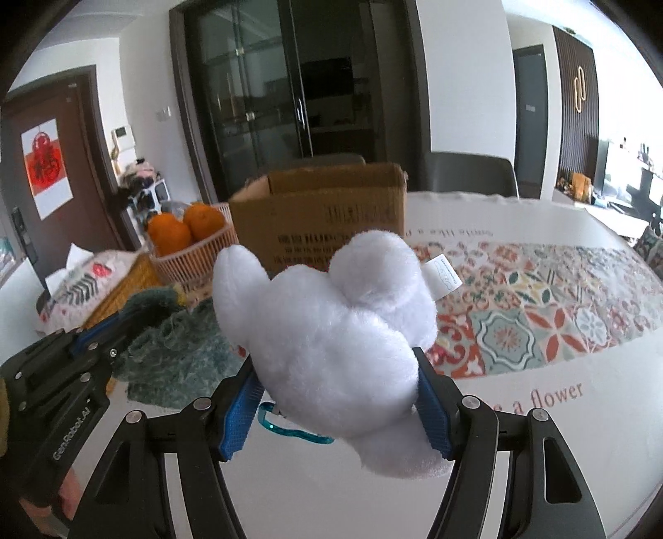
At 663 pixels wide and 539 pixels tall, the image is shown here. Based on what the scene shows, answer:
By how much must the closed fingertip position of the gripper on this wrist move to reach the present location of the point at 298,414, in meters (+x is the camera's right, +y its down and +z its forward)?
(-0.014, 0.009, -0.048)

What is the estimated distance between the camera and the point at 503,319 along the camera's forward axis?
0.29 m

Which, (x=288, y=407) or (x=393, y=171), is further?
(x=393, y=171)

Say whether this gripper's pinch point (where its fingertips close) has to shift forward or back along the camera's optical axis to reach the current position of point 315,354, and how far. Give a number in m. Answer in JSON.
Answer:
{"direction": "back", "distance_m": 0.047}

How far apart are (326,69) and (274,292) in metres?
3.11

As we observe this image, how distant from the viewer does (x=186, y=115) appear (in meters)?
1.21

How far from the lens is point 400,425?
3.25 inches

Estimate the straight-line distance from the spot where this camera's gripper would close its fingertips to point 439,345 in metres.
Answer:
0.19

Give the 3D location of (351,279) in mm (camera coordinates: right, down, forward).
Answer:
(6, -2, 93)

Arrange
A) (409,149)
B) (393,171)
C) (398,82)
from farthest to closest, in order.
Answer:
(409,149), (398,82), (393,171)

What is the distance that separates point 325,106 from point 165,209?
6.773 ft

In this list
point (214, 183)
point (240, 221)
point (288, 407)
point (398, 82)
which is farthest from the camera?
point (214, 183)

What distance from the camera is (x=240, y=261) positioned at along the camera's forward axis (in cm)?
11.7

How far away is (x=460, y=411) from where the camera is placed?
0.07 meters

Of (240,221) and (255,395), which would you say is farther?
(240,221)

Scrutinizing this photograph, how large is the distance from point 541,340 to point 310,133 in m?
1.61

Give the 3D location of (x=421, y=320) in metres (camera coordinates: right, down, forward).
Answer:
(0.035, 0.014, 0.098)

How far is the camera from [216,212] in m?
0.43

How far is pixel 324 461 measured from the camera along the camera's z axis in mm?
192

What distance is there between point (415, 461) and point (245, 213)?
0.33m

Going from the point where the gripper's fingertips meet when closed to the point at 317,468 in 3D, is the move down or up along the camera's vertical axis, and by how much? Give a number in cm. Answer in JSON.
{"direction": "down", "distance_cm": 12.8}

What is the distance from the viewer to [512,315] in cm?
29.2

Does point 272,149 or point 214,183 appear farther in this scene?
point 214,183

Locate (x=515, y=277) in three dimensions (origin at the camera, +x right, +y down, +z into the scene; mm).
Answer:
(301, -13, 350)

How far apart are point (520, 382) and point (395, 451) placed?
0.771ft

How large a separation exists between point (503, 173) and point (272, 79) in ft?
4.60

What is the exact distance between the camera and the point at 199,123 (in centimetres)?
133.1
